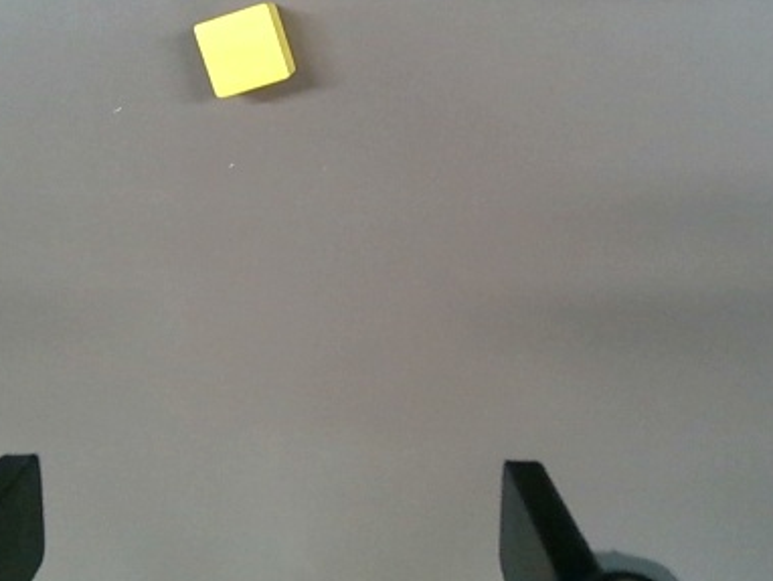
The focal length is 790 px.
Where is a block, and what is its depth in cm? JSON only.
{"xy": [247, 55], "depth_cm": 49.8}
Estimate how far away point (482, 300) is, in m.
0.577
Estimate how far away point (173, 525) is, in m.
0.637
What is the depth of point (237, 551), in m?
0.640
